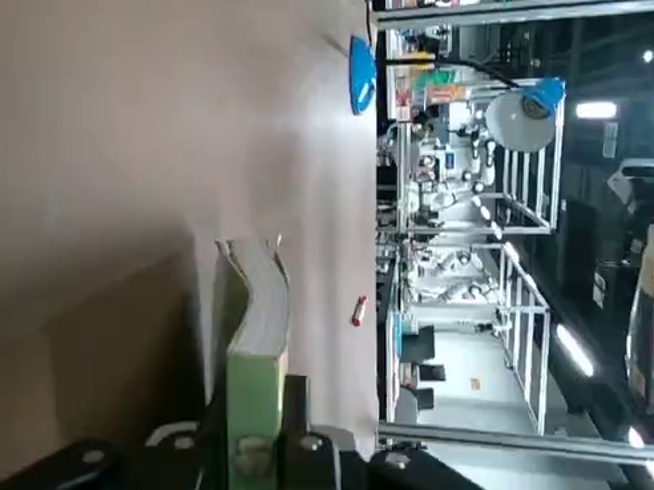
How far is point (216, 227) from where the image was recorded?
298 mm

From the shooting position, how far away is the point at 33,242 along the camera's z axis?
0.503 ft

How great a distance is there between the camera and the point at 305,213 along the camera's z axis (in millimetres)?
538

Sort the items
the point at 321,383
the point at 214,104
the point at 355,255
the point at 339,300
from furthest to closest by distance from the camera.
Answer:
the point at 355,255 → the point at 339,300 → the point at 321,383 → the point at 214,104

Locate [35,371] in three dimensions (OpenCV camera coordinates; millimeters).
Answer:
(-90, 39, 153)

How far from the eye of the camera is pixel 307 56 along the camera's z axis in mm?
546

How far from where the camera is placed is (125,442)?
20.1 cm

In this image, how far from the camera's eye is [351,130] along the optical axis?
0.891m

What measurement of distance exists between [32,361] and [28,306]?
17 mm

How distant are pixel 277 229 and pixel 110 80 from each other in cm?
24.8

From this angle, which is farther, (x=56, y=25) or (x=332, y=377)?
(x=332, y=377)

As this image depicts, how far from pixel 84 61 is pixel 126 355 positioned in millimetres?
113

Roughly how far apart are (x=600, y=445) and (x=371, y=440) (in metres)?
0.599

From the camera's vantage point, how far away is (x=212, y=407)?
0.128m

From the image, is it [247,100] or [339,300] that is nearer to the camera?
[247,100]

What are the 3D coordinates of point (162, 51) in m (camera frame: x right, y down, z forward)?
(-0.076, -0.090, 0.233)

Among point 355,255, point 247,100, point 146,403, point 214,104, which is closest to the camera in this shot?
point 146,403

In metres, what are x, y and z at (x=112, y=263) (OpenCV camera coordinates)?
(-0.083, 0.007, 0.194)

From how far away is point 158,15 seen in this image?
0.753ft

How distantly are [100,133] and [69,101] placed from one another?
2.0 cm

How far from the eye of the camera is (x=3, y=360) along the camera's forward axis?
141mm

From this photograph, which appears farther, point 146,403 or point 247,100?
point 247,100

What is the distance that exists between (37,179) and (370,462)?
128 mm
